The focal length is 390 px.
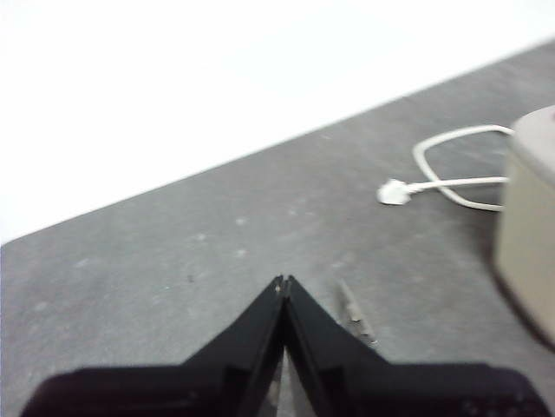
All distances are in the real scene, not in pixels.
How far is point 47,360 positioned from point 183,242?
22.4cm

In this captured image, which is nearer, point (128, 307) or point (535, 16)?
point (128, 307)

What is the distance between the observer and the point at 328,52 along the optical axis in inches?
28.67

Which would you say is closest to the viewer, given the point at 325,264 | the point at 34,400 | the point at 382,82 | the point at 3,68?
the point at 34,400

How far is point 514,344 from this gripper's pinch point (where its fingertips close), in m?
0.33

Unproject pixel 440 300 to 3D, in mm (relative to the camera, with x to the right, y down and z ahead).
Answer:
(167, 97, 422)

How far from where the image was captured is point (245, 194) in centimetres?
67.1

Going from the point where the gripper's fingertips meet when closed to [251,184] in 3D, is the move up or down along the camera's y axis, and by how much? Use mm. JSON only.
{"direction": "up", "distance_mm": 70}

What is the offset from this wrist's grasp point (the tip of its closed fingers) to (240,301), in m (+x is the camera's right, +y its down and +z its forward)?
(-0.053, 0.085, 0.348)

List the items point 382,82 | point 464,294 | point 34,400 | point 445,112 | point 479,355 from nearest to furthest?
point 34,400 < point 479,355 < point 464,294 < point 445,112 < point 382,82

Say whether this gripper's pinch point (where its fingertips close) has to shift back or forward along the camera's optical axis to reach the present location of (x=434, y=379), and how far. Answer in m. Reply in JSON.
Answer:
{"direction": "back", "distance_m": 0.078}

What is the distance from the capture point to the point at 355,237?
527mm

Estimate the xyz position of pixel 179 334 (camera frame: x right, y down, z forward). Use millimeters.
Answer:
(-122, 146, 459)

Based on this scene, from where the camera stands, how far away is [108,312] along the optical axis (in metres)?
0.52

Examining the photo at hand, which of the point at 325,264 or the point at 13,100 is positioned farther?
the point at 13,100

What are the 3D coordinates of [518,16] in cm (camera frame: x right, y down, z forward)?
(49.0, -40.2, 82.5)

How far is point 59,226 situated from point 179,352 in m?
0.43

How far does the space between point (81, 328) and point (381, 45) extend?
27.13 inches

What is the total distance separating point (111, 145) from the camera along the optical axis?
2.253ft

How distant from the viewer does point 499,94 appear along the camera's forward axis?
755mm

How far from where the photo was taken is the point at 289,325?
0.353ft

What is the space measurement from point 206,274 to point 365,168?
1.024 feet

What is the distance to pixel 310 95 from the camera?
0.76 m

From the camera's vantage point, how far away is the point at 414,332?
39.7 cm

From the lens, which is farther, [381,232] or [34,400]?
[381,232]

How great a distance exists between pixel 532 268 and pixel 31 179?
2.393 feet

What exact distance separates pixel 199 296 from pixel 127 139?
0.34 meters
